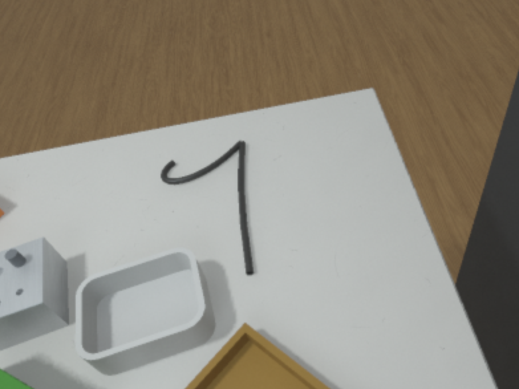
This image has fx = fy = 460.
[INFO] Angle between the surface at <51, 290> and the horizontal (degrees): 90
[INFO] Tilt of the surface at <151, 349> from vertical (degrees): 0
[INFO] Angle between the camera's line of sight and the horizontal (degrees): 47
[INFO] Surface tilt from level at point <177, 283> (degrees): 0
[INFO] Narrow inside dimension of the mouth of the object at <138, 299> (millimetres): 65
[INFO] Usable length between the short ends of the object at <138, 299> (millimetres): 87
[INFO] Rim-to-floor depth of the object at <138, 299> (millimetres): 26
